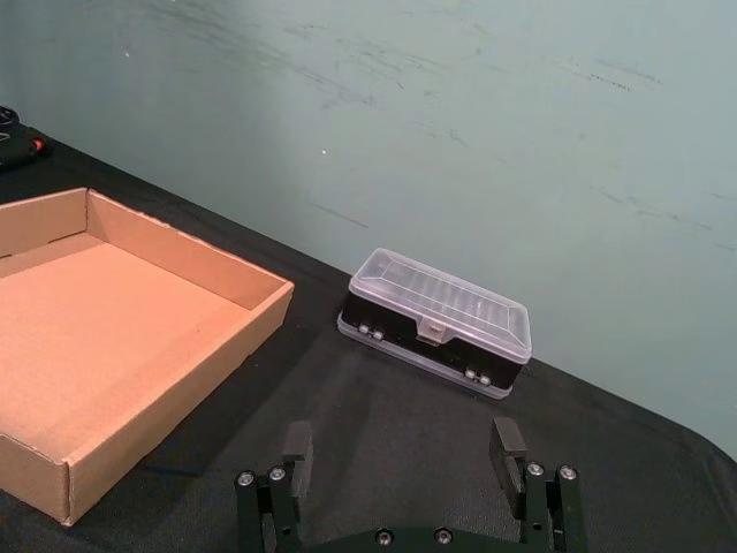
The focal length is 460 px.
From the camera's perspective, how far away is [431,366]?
1.240 feet

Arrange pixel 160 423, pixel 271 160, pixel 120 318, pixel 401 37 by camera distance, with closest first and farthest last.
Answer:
pixel 160 423
pixel 120 318
pixel 401 37
pixel 271 160

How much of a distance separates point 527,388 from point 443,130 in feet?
1.32

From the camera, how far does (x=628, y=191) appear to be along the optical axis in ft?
1.98

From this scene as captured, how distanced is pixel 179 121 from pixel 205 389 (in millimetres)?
679

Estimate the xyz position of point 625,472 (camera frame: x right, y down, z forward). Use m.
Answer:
(0.202, 0.153, 0.352)

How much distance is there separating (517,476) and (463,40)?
2.005 ft

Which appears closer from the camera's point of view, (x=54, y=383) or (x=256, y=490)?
(x=256, y=490)

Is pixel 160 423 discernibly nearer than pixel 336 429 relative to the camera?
Yes

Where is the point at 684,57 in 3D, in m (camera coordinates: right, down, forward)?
(0.377, -0.262, 0.535)

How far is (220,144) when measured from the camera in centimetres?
79.1

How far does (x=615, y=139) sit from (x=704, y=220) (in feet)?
0.51

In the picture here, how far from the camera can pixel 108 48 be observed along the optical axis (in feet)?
2.63

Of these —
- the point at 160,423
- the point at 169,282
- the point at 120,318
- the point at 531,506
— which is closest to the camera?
the point at 531,506

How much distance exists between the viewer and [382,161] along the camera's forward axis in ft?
2.31

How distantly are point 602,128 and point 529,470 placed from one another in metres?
0.58

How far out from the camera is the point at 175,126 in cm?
80.9

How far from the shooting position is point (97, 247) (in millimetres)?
378

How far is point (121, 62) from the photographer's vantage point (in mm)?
804

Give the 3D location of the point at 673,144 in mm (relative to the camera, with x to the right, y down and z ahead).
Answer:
(386, -168, 568)

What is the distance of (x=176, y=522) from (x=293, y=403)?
10.2 cm

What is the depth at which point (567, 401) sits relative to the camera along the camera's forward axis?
40.8 centimetres

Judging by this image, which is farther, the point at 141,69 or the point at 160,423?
the point at 141,69
